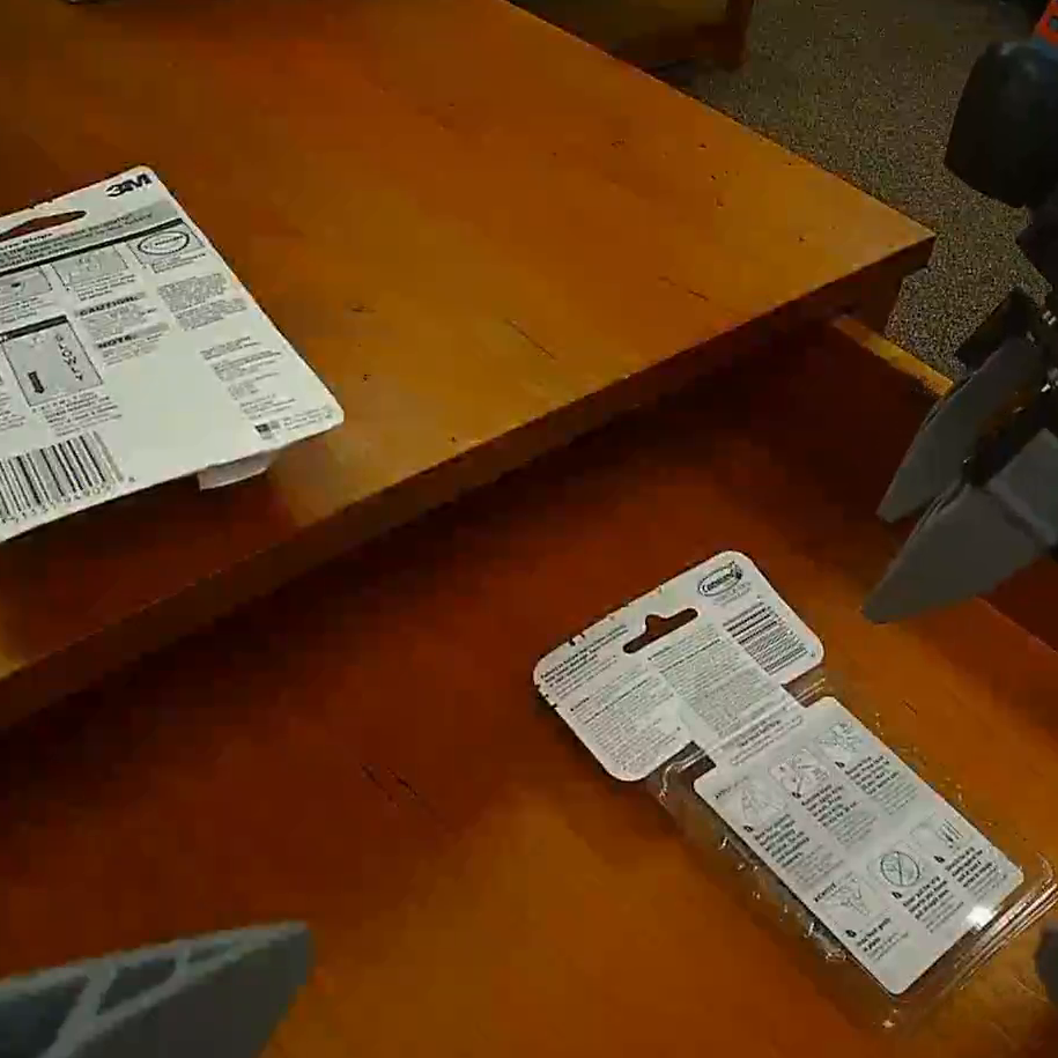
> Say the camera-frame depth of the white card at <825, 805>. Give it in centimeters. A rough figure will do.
Roughly 37 cm from the viewpoint.
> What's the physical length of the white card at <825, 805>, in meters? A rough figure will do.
Maybe 0.09 m.
